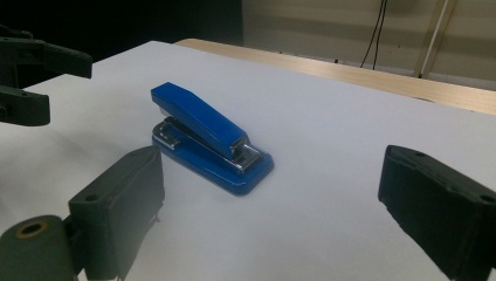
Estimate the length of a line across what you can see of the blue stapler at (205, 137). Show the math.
True size ~ 5.9 cm
Edges: (185, 165), (222, 115)
Size in the image = sqrt((222 - 185)**2 + (165 - 115)**2) = 62 px
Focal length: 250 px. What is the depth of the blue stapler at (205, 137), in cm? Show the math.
Depth = focal length * true size / size in the image = 250 * 5.9 / 62 = 23.8 cm
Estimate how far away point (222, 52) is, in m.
0.542
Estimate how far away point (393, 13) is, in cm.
116.4
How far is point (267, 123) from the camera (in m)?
0.284
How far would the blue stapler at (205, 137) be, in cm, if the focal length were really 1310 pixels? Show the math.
Depth = focal length * true size / size in the image = 1310 * 5.9 / 62 = 124.7 cm
